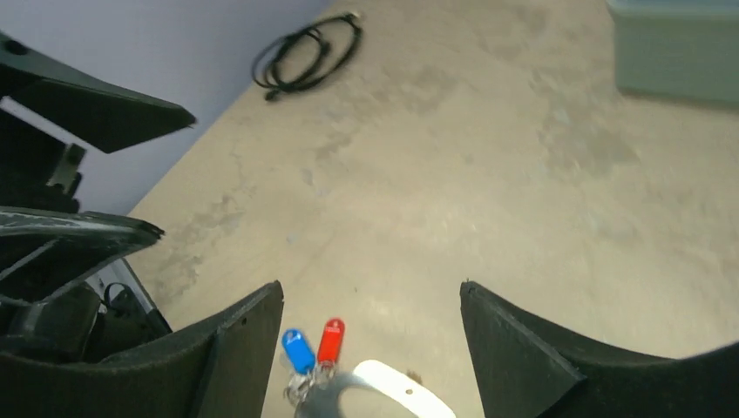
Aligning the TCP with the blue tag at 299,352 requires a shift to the left.
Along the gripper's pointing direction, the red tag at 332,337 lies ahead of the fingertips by 87 millimeters.
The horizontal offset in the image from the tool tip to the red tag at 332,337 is 42 millimeters to the left.
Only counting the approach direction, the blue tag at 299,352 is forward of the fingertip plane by 77 millimeters.
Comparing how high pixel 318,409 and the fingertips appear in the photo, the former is lower.
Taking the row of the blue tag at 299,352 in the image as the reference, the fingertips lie above it.
